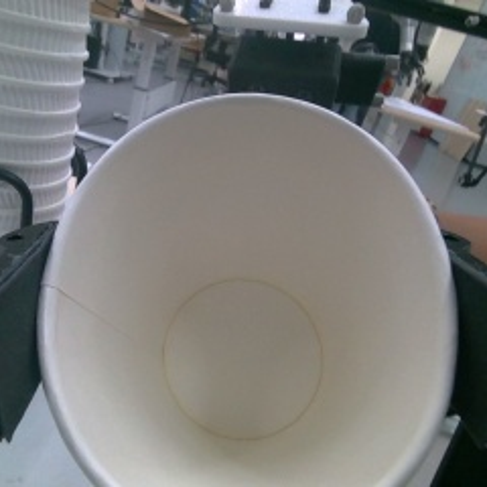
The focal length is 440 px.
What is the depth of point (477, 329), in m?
0.073
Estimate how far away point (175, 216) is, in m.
0.101
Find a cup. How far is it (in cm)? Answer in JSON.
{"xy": [244, 252], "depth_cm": 10.6}
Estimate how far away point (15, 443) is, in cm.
24.0
